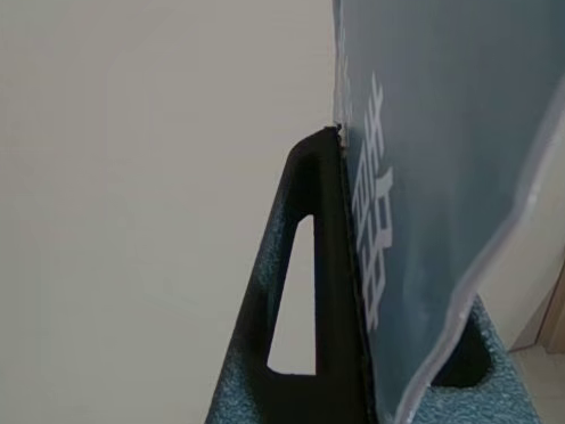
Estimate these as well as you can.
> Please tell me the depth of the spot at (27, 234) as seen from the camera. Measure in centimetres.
The spot at (27, 234) sits about 63 centimetres away.
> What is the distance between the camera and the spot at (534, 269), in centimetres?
The camera is 87 centimetres from the spot at (534, 269).
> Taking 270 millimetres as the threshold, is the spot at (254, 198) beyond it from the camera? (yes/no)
Yes
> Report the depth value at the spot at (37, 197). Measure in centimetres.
Close to 61 centimetres.
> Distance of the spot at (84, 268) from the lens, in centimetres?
The camera is 67 centimetres from the spot at (84, 268).
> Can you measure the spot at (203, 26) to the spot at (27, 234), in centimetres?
I'd say 24 centimetres.
